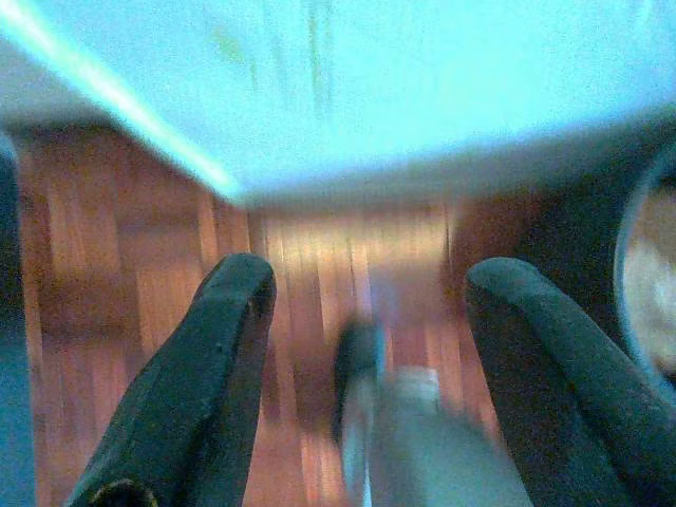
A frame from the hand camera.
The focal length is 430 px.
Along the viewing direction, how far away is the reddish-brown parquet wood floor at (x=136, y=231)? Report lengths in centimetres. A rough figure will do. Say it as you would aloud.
Sixty-four centimetres.
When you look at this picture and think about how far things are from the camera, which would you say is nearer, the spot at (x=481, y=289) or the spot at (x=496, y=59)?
The spot at (x=481, y=289).
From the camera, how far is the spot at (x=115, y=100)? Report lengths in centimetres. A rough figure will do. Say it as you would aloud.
Twenty-five centimetres.
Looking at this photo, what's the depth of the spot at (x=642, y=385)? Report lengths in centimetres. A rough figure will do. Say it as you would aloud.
Six centimetres.
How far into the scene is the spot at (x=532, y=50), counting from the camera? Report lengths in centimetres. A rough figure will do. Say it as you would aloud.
Twenty-five centimetres.
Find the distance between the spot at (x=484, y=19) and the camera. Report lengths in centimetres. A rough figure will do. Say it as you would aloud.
Twenty-one centimetres.
